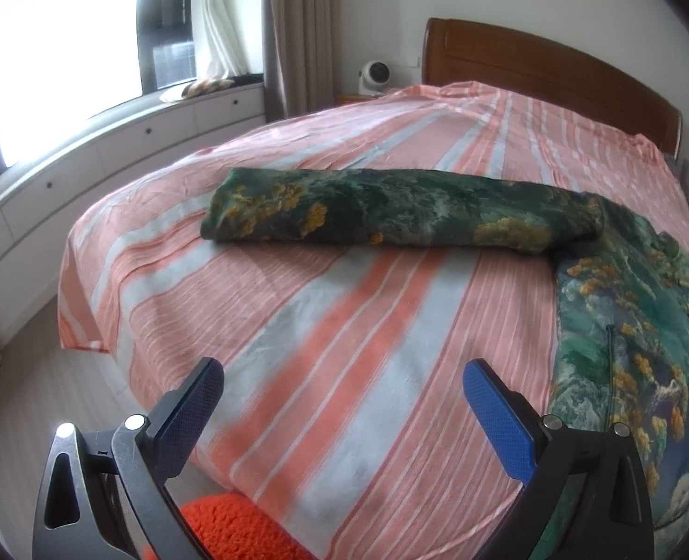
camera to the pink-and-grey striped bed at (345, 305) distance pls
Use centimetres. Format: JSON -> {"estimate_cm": 19.5}
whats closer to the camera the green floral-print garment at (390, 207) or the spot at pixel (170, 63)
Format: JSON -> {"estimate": "green floral-print garment at (390, 207)"}
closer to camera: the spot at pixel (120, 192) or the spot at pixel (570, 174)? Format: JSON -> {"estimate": "spot at pixel (120, 192)"}
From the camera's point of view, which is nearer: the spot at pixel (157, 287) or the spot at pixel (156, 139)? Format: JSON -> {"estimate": "spot at pixel (157, 287)"}
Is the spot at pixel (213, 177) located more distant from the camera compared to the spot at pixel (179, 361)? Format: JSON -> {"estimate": true}
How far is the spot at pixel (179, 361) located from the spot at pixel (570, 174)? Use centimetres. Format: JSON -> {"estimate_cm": 80.0}
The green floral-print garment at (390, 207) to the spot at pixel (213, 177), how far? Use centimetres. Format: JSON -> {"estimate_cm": 22.2}
